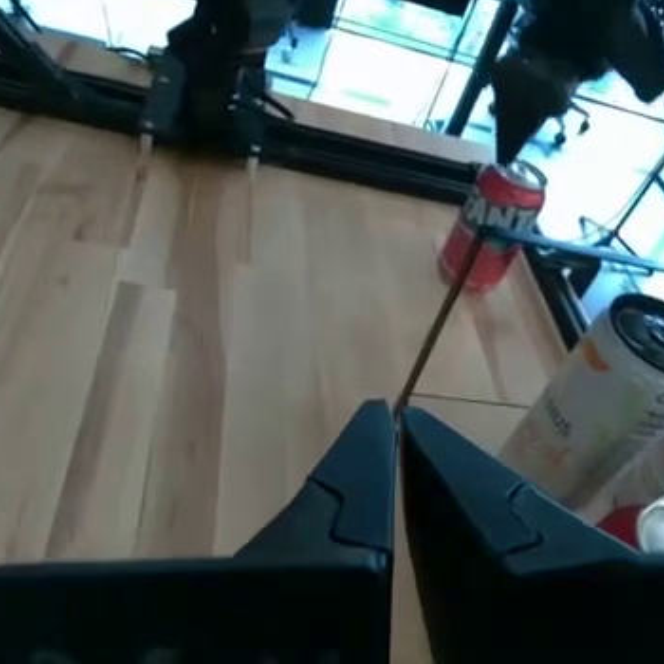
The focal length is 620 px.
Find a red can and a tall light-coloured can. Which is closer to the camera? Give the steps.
Red can: pixel (505, 198), depth ~ 53.4 cm
Tall light-coloured can: pixel (628, 387), depth ~ 26.3 cm
Comparison: 26.3 < 53.4
Closer: tall light-coloured can
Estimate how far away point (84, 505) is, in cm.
34.7
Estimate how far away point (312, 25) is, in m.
3.429
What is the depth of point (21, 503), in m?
0.337
